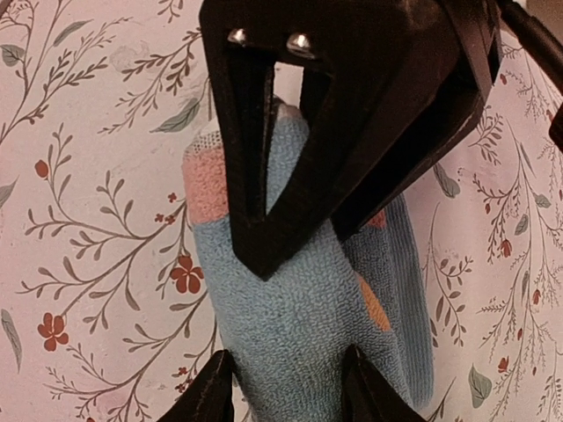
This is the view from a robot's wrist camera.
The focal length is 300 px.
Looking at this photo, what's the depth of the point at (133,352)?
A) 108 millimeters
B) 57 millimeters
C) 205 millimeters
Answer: A)
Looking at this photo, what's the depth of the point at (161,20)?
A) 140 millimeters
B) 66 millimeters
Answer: A)
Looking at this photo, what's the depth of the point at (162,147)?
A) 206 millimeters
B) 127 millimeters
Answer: B)
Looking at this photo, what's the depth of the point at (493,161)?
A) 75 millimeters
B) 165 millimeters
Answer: B)
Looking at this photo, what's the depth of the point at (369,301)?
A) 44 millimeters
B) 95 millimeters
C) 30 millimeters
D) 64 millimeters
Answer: B)
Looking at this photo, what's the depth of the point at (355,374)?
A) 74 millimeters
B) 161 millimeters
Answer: A)
